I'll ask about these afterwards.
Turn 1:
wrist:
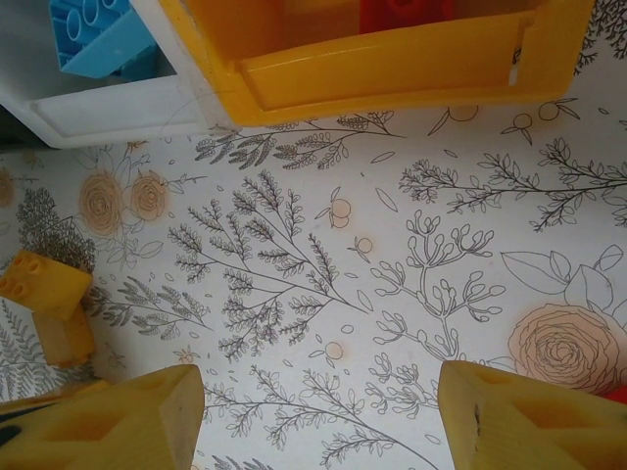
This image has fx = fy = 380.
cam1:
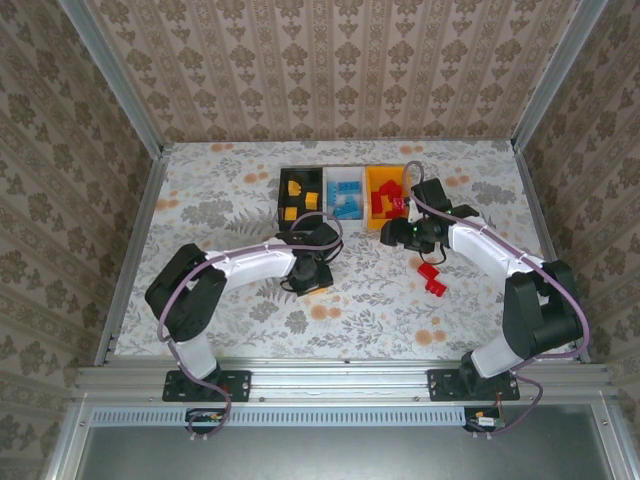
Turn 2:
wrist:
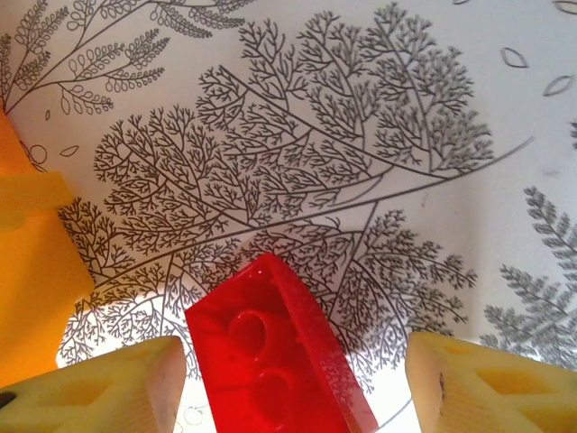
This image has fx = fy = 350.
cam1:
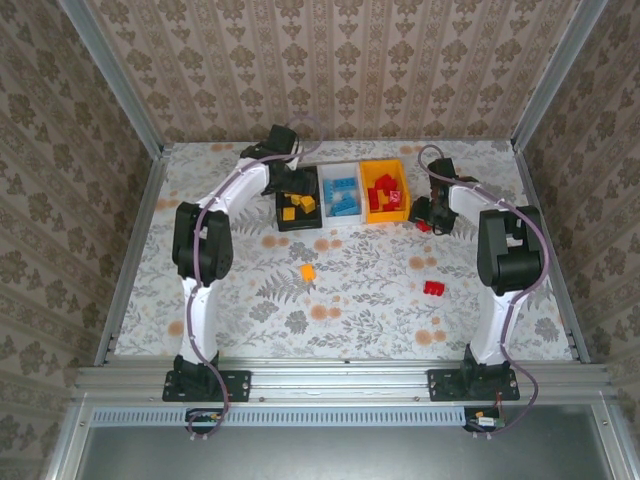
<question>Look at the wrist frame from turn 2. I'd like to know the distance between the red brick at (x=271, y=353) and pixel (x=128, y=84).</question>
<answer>I get 8.3 cm.</answer>
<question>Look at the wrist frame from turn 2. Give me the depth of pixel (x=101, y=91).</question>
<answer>It's roughly 10.0 cm from the lens.</answer>
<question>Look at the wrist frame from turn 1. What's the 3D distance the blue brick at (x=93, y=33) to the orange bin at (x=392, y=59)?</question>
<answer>Approximately 13.1 cm.</answer>
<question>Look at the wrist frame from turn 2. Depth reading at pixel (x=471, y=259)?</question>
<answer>Somewhere near 9.3 cm.</answer>
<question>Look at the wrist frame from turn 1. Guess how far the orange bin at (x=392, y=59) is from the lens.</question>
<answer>Close to 12.2 cm.</answer>
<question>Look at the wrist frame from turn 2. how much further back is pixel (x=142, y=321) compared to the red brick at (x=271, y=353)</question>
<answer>Around 2.6 cm deeper.</answer>
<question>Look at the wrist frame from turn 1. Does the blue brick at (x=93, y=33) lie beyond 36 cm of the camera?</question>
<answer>no</answer>
